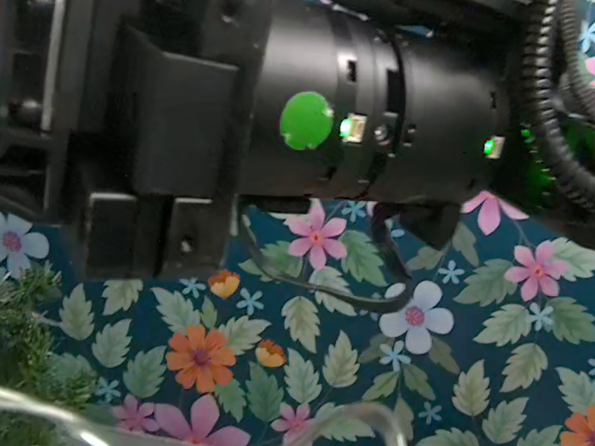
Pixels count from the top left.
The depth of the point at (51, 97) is 5.1 in.
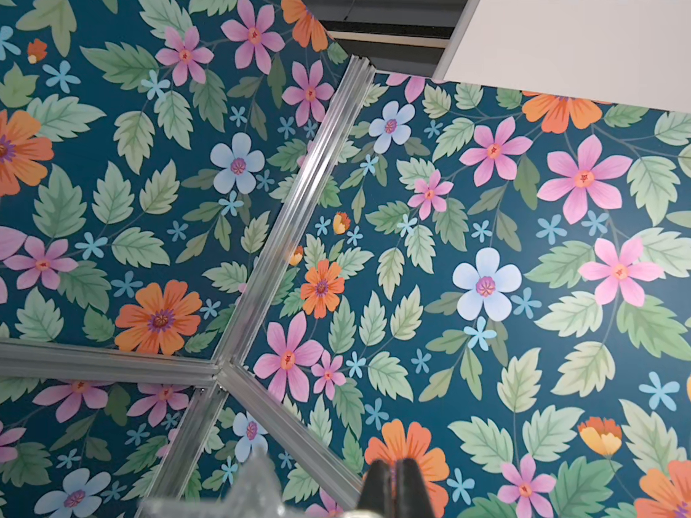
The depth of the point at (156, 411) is 26.9 in.
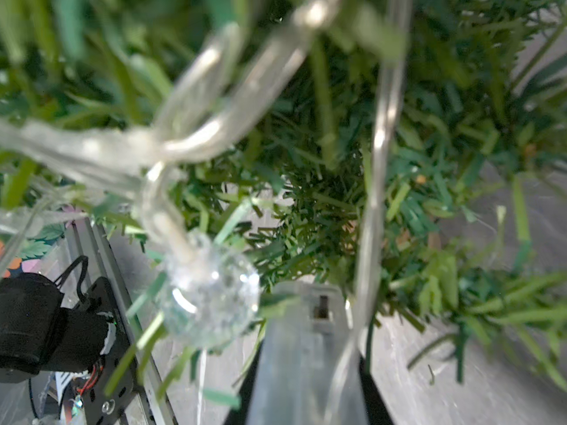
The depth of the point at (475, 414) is 8.0 in.
